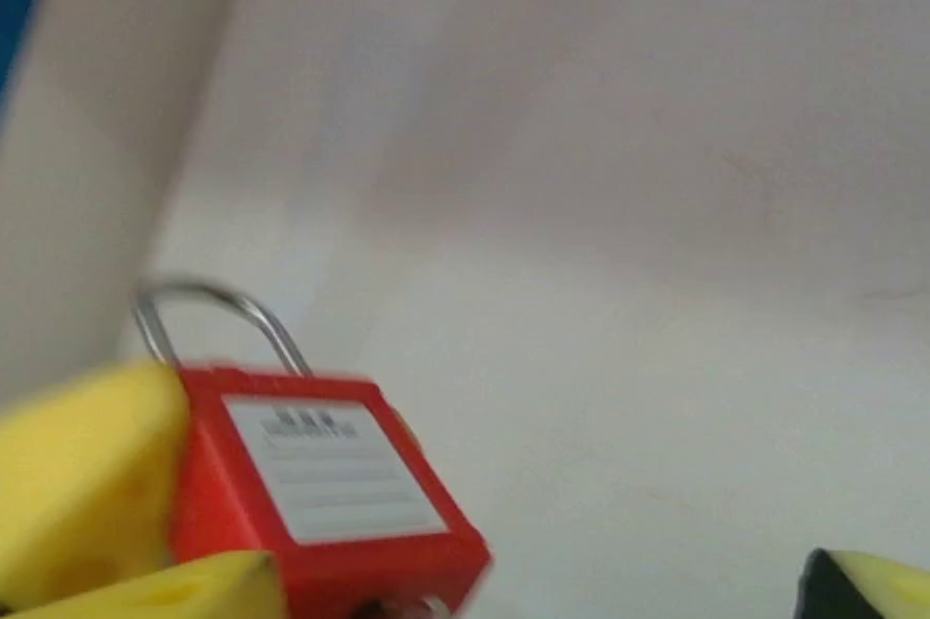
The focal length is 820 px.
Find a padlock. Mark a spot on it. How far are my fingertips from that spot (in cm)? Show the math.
Where the fingertips would meet: pixel (545, 592), depth ≈ 9.4 cm
Padlock: pixel (303, 467), depth ≈ 11.9 cm
Ahead = object depth - fingertip depth = 11.9 - 9.4 = 2.5 cm
Right of the fingertips ≈ -3.5 cm
Down from the fingertips ≈ -0.9 cm
Distance = √(ahead² + right² + down²) = √(2.5² + (-3.5)² + (-0.9)²) = 4.4 cm
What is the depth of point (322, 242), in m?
0.466
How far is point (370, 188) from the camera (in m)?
0.440
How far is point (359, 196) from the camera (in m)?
0.445
